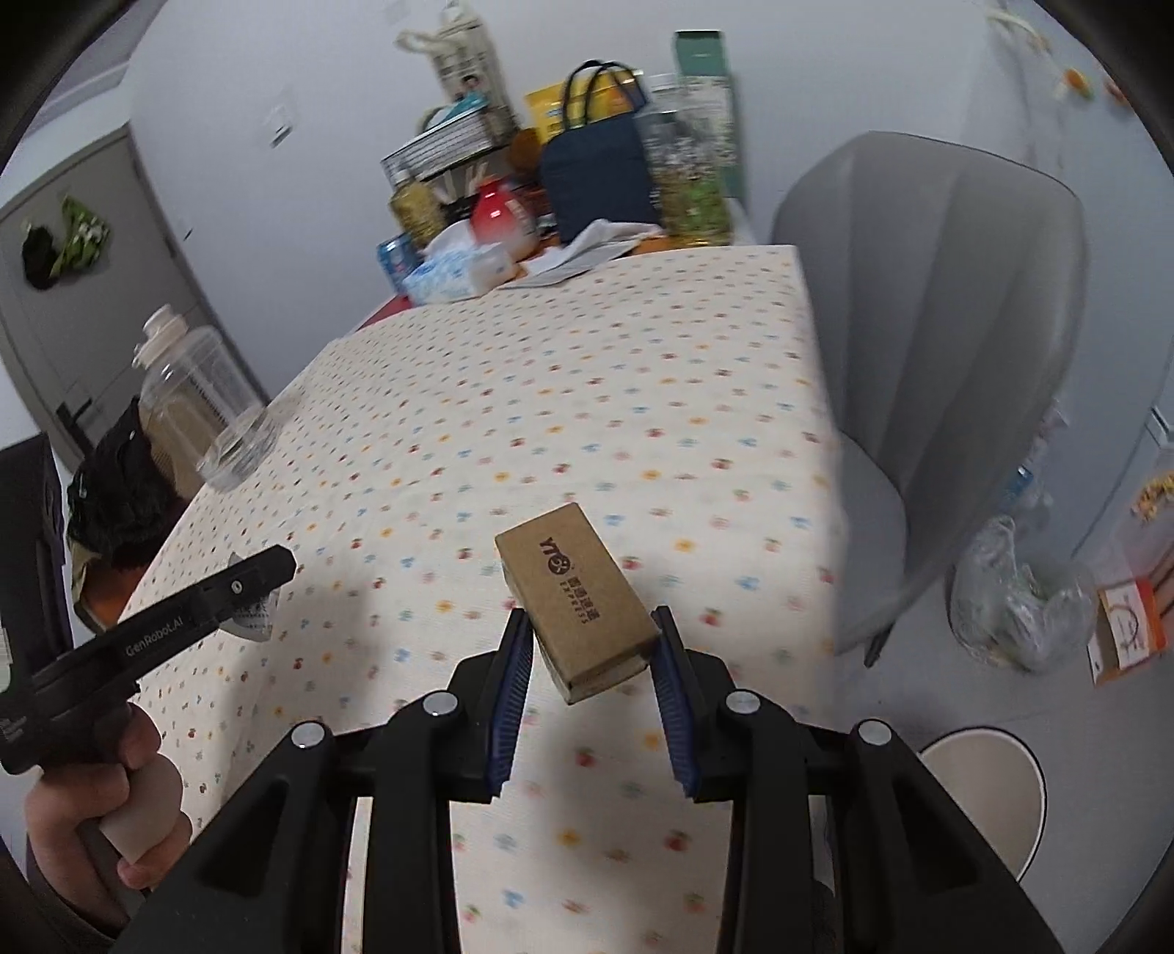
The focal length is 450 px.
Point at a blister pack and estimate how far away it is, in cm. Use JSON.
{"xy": [253, 621], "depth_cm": 16.2}
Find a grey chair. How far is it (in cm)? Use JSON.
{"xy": [932, 352], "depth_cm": 39.3}
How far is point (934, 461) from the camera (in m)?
0.408
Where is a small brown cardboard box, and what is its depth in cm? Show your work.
Position in the image: (577, 599)
Endpoints: (531, 622), (625, 577)
Size in the image = √((625 − 531)² + (622 − 577)²) = 104 px
Physical size ≈ 2.7 cm
Depth = focal length × physical size ÷ size in the image = 450 × 2.7 ÷ 104 = 11.7 cm
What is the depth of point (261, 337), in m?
1.289
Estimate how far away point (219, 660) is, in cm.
22.8
